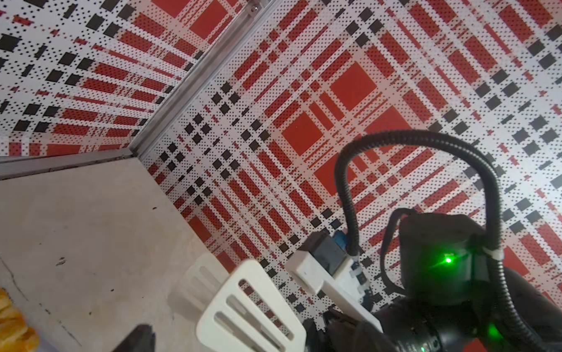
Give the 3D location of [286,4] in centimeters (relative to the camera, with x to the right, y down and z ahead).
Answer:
(0.9, -34.5, 61.4)

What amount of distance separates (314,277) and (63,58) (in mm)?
433

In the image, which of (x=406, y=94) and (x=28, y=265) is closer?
(x=28, y=265)

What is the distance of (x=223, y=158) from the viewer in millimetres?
686

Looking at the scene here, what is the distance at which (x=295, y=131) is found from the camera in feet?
2.14

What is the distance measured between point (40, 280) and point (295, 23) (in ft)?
2.04

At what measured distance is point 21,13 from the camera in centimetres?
28.7

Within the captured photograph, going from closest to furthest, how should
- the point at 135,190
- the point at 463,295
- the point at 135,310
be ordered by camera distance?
1. the point at 463,295
2. the point at 135,310
3. the point at 135,190

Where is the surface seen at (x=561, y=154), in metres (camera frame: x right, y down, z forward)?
(0.533, -0.037, 0.593)

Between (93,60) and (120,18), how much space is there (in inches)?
3.11

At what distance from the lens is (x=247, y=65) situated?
0.65 metres

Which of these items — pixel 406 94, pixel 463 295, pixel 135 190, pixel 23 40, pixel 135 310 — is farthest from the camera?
pixel 406 94

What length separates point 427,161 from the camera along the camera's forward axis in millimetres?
629

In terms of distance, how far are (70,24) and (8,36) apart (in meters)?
0.07

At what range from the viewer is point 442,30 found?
0.59 metres

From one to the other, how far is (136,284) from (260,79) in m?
0.47

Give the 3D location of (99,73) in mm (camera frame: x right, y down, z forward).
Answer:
(-304, -159, 441)

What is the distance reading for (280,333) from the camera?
186mm

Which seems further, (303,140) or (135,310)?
(303,140)

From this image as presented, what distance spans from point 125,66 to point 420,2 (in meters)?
0.57

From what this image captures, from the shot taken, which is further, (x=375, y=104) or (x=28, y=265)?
(x=375, y=104)

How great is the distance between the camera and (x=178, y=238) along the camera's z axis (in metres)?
0.59

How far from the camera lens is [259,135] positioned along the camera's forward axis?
665 mm
